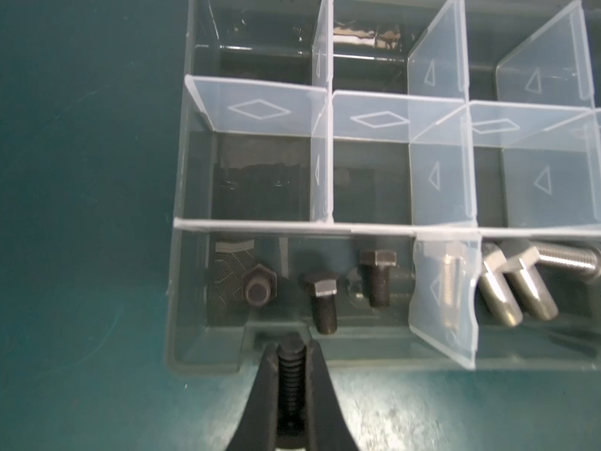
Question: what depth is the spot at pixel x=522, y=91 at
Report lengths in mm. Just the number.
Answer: 180

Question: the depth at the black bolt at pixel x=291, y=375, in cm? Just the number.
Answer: 9.0

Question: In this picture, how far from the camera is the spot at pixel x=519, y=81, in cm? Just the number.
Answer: 18.2

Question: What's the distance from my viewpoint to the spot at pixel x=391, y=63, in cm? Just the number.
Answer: 18.9

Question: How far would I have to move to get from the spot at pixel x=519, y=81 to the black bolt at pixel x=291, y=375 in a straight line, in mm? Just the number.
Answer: 230

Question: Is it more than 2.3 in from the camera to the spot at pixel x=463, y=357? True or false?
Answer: true

